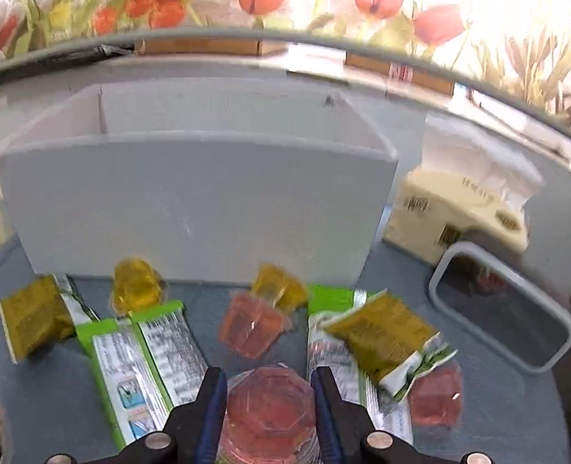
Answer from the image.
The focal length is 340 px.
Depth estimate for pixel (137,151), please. 0.186m
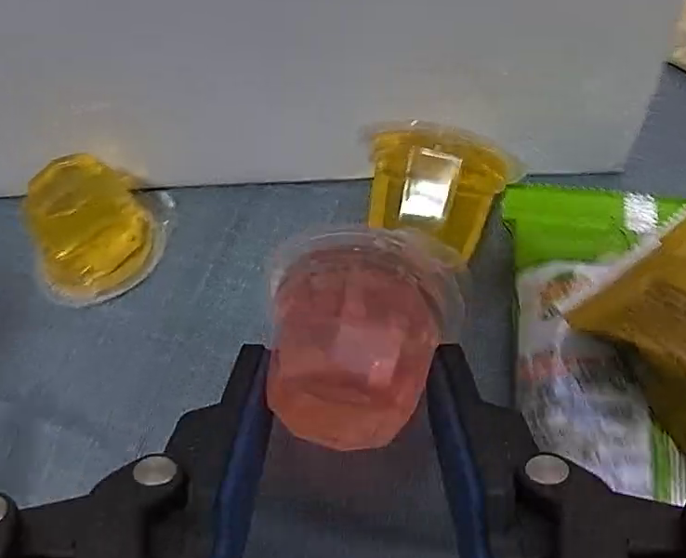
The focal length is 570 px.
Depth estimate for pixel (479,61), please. 0.139m
